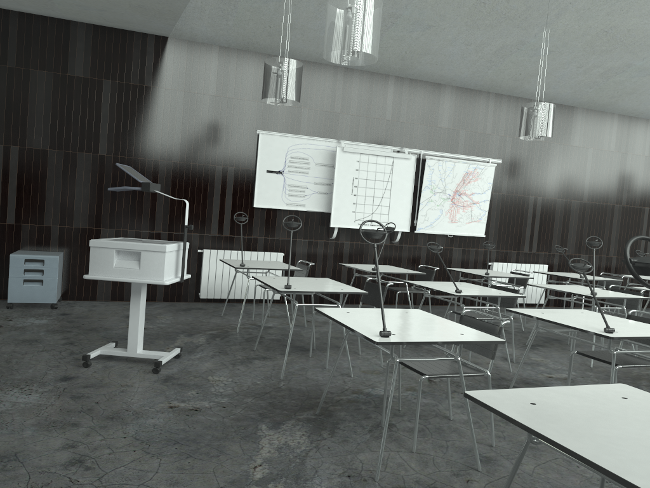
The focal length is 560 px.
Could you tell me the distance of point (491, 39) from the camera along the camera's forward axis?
7.18m

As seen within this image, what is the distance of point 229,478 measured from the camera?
100.0 inches

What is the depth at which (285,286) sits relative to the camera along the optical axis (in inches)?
162

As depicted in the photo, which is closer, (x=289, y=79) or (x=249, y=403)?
(x=249, y=403)

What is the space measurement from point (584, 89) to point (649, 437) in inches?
320

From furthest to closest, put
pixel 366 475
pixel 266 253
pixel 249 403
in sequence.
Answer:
pixel 266 253 → pixel 249 403 → pixel 366 475

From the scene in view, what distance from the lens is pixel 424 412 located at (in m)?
3.61

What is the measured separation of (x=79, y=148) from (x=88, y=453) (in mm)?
4779

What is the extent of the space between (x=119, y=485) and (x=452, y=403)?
88.0 inches

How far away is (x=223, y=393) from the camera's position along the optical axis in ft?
12.2

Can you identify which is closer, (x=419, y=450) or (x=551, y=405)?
(x=551, y=405)

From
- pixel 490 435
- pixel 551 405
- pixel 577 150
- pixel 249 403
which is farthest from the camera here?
pixel 577 150

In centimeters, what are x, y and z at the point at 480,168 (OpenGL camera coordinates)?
(229, 111, -831)

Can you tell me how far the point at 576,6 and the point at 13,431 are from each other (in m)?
6.93

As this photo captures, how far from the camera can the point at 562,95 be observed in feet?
28.5

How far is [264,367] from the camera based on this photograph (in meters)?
4.38

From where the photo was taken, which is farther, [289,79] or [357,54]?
[289,79]

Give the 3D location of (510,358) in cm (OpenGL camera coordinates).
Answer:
(173, -107, -527)

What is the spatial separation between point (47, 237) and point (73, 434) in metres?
4.26

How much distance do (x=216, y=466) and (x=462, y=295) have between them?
2532 millimetres

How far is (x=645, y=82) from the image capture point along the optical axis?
8.37m

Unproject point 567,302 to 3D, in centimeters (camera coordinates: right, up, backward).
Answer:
(399, -97, -928)

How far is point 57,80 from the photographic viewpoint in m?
6.49
